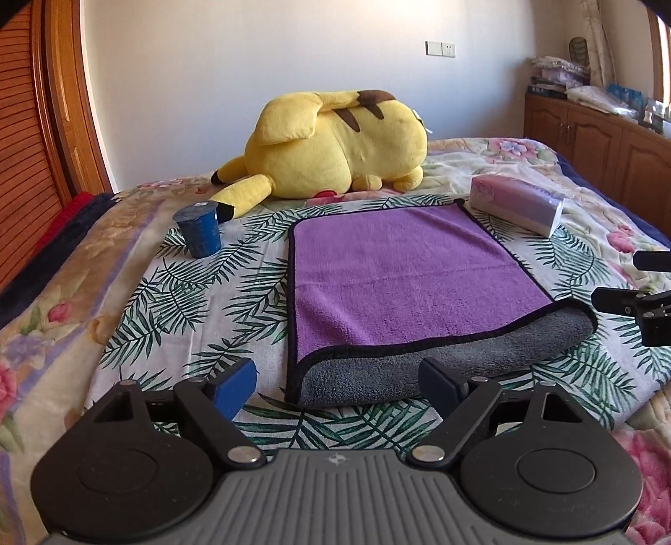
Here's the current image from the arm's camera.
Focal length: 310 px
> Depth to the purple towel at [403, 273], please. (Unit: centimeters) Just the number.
33.1
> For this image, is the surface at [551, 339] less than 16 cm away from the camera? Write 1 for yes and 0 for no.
0
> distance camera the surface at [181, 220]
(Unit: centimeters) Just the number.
36.4
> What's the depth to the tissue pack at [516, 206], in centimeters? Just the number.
40.6
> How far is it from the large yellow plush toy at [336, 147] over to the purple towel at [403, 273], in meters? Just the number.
0.336
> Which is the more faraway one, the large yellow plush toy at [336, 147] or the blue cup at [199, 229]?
large yellow plush toy
